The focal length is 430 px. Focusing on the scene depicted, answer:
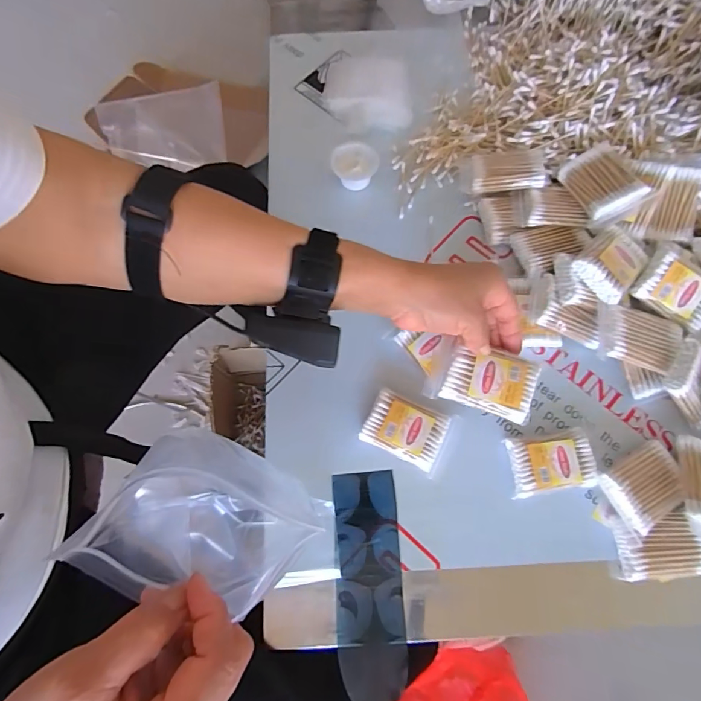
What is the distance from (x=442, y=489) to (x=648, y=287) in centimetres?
27.8

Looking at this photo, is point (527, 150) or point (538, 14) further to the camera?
point (538, 14)

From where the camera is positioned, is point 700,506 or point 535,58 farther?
point 535,58

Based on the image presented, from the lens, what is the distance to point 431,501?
406 mm

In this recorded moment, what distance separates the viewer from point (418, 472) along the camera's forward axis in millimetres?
412

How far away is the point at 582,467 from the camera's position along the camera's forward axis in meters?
0.39

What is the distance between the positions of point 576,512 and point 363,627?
0.738 feet

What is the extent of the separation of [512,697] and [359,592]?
0.34 meters

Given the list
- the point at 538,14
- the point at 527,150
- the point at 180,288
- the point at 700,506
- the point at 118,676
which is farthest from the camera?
the point at 538,14

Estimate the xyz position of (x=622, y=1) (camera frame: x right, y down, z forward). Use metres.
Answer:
(0.322, -0.412, 0.515)

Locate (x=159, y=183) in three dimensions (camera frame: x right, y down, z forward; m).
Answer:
(-0.119, -0.104, 0.276)

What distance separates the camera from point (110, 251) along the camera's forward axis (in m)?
0.27

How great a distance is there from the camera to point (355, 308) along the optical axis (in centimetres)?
34.0

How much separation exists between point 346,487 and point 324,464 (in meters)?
0.03

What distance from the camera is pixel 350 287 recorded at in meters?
0.32

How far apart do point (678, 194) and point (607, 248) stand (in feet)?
0.35

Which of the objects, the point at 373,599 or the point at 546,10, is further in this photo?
the point at 546,10

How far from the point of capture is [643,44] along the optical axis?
20.57 inches

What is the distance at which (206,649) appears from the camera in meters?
0.19

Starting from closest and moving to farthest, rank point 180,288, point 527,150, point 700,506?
1. point 180,288
2. point 700,506
3. point 527,150

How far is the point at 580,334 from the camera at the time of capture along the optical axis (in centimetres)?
42.4

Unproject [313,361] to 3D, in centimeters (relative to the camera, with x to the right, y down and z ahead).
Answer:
(-2.8, 0.9, 32.7)

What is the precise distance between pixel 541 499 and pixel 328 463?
0.21 meters
